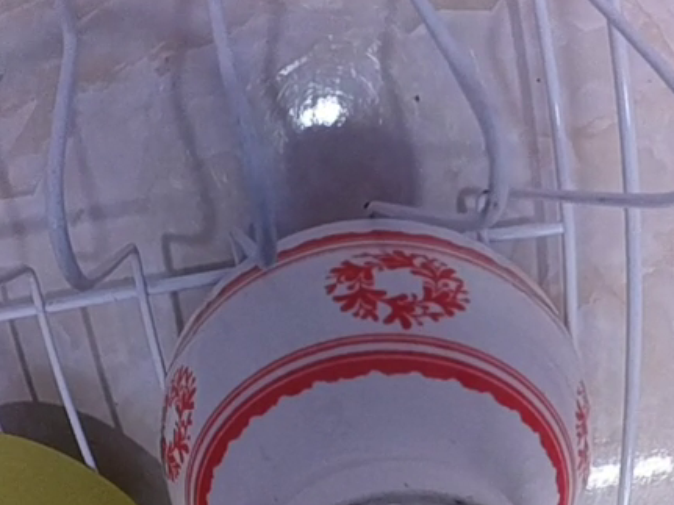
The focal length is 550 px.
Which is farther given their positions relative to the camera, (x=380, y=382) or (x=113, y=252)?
(x=113, y=252)

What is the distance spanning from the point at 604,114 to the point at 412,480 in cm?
12.8

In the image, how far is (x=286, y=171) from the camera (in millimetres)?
156

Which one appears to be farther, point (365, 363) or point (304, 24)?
point (304, 24)

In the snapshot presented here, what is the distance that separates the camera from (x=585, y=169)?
0.156 m

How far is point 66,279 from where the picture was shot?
0.161 metres

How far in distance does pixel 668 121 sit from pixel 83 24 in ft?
0.609

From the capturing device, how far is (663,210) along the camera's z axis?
15.9 centimetres

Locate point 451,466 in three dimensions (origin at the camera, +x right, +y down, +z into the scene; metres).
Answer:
(0.018, 0.035, 0.085)

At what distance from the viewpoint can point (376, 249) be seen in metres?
0.117

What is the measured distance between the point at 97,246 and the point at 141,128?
0.038m

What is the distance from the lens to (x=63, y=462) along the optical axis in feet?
0.455

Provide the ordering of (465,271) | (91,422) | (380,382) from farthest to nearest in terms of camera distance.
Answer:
(91,422)
(465,271)
(380,382)

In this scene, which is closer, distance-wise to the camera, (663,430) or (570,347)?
(570,347)

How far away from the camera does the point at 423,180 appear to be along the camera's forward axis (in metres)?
0.157

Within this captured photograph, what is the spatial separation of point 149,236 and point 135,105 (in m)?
0.039

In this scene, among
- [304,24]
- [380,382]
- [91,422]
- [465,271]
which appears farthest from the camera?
[91,422]

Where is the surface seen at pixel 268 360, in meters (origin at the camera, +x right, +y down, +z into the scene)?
(-0.013, 0.020, 0.102)

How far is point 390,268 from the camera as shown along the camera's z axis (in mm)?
112

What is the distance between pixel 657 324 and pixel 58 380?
0.670ft

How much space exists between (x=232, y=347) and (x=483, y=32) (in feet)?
0.368

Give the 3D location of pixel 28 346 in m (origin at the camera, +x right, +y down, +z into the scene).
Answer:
(-0.104, 0.030, 0.165)

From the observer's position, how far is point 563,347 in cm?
11.9
